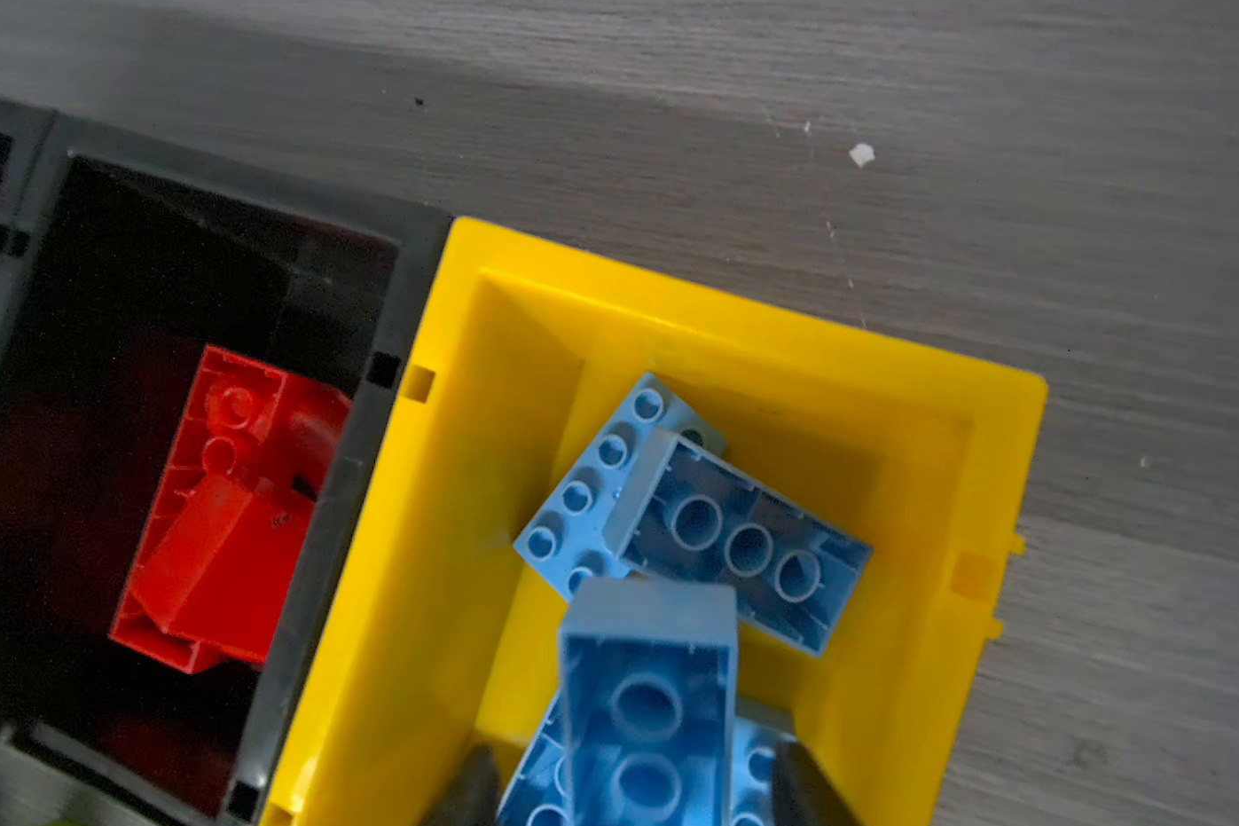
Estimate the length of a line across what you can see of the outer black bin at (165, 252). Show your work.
Physical span ≈ 17.4 cm
Edge pixels: (42, 756), (241, 165)
Span in pixels = √((241 − 42)² + (756 − 165)²) = 624 px
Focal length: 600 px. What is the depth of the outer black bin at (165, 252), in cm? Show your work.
Distance from the camera = focal length × physical span ÷ span in pixels = 600 × 17.4 ÷ 624 = 16.7 cm
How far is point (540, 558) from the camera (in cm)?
16.9
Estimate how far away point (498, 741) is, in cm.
18.8
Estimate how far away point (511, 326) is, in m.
0.140
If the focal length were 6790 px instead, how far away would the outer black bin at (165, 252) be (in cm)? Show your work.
Distance from the camera = focal length × physical span ÷ span in pixels = 6790 × 17.4 ÷ 624 = 189.3 cm
